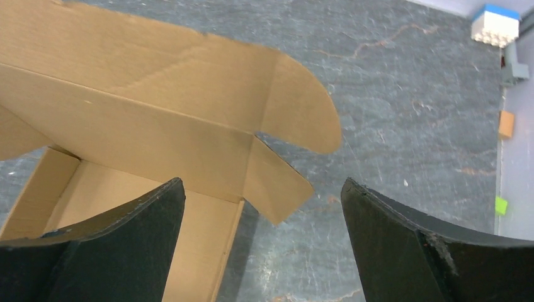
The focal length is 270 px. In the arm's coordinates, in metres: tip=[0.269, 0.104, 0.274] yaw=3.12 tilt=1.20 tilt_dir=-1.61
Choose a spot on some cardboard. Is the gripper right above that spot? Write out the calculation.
Cardboard: at (147, 95)
Where the gripper would land: (254, 218)
Error right in the picture ≈ -0.074 m
Error up in the picture ≈ 0.058 m
Picture right, in the arm's axes = (cos(yaw), sin(yaw)) = (cos(3.12), sin(3.12)) = (-1.000, 0.022)
Picture up, in the arm's axes = (-sin(yaw), cos(yaw)) = (-0.022, -1.000)
Move = error right * picture right + error up * picture up = -0.074 * (-1.000, 0.022) + 0.058 * (-0.022, -1.000) = (0.073, -0.060) m
Target = tip + move = (0.269, 0.104) + (0.073, -0.060) = (0.342, 0.044) m
Distance to move = sqrt(0.073^2 + (-0.060)^2) = 0.094 m
Lined up (within 0.02 m)? 0.094 >= 0.02, so no
